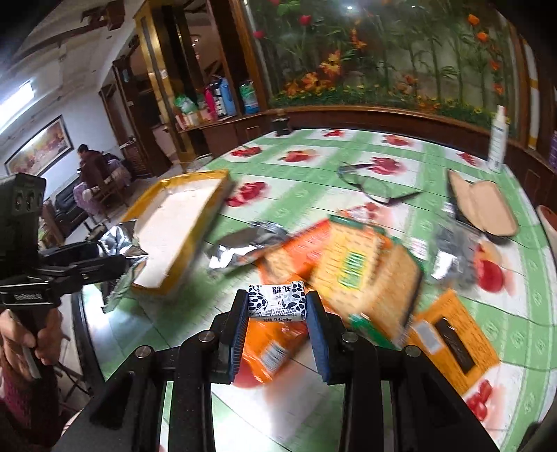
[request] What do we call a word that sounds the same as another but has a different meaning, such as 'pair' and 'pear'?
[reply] Such a word is called a homophone.
[request] Find the real distance, not the image one, between the spot at (408, 369) and the orange packs at (275, 344). Measure in cm. Don't use digits.
[reply] Twelve centimetres.
[request] Is the orange packs at (275, 344) nearer to the point the photo was taken from than the spot at (408, 369)? Yes or no?
[reply] No.
[request] Which is further into the scene, the spot at (430, 263) or the spot at (185, 302)?
[reply] The spot at (185, 302).
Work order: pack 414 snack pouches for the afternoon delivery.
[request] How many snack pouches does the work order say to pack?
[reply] 414 snack pouches
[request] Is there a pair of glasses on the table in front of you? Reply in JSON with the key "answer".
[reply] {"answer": "yes"}
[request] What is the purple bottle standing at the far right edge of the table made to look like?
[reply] That bottle is white, not purple.
[request] Tell which is farther away: the spot at (450, 235) or the spot at (309, 410).
[reply] The spot at (450, 235).
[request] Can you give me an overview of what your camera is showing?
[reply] A table with a green-and-white checked cloth, decorated with red fruit, holds a pile of snack packets, a pair of glasses, a white spray bottle and a shallow tray. Black gripper fingers reach in from the bottom, and another black gripper device is held by a hand at the left. Behind the table are a large panel of plants and flowers and, farther back on the left, a seated person.
